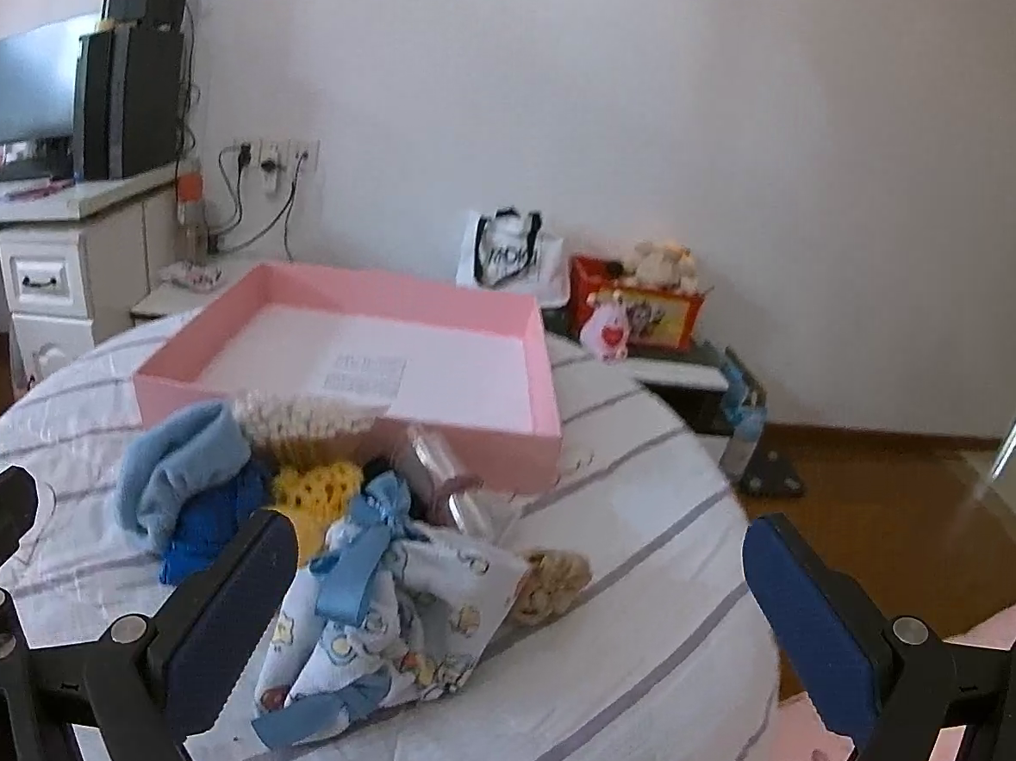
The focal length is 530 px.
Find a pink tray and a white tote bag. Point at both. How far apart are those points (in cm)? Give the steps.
Pink tray: at (458, 363), depth ≈ 47.0 cm
White tote bag: at (506, 250), depth ≈ 133.2 cm
Offset in the image plane ≈ 29.1 cm
Depth offset = 133.2 - 47.0 = 86.2 cm
Straight-line distance = √(offset in the image plane² + depth offset²) = √(29.1² + 86.2²) = 91.0 cm
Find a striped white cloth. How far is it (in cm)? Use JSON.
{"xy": [607, 740], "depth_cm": 18.8}
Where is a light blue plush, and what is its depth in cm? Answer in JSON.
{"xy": [200, 448], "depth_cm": 21.0}
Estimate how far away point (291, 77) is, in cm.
118.6
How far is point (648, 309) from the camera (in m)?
1.36
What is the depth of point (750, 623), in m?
0.26
